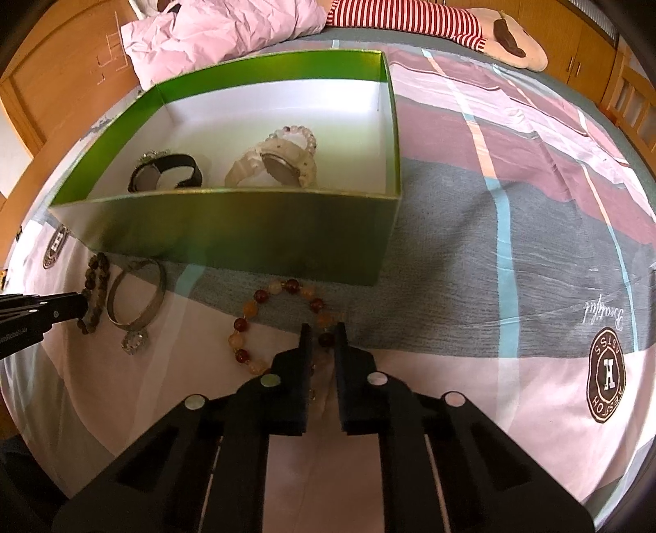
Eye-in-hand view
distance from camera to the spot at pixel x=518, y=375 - 4.2 inches
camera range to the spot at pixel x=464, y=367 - 4.5 inches
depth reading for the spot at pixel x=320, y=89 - 8.5 inches
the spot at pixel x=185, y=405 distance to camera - 2.4 inches
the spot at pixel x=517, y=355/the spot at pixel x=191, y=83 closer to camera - the spot at pixel x=517, y=355
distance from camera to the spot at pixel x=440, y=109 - 9.3 inches
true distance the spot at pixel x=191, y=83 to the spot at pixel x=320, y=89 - 6.1 inches
